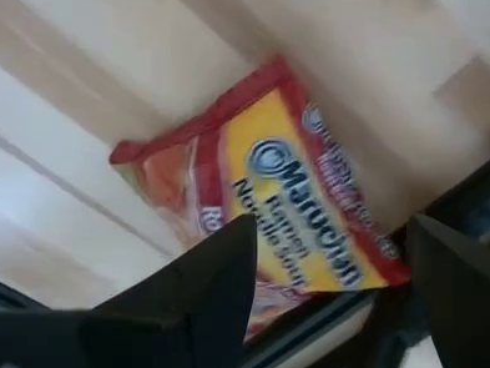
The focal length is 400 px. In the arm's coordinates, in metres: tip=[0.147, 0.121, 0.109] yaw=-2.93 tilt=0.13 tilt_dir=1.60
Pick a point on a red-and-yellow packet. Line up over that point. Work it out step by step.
Red-and-yellow packet: pixel (251, 160)
Spot straight below the gripper: (323, 97)
Error right in the picture ~ -0.033 m
Error up in the picture ~ -0.017 m
Picture right, in the arm's axes = (cos(yaw), sin(yaw)) = (cos(-2.93), sin(-2.93)) = (-0.978, -0.210)
Picture up, in the arm's axes = (-sin(yaw), cos(yaw)) = (0.210, -0.978)
Move = error right * picture right + error up * picture up = -0.033 * (-0.978, -0.210) + (-0.017) * (0.210, -0.978) = (0.029, 0.024) m
Goal = tip + move = (0.147, 0.121) + (0.029, 0.024) = (0.176, 0.145) m
Distance to move = sqrt(0.029**2 + 0.024**2) = 0.038 m
Lined up before moving (within 0.02 m)? 0.038 >= 0.02, so no
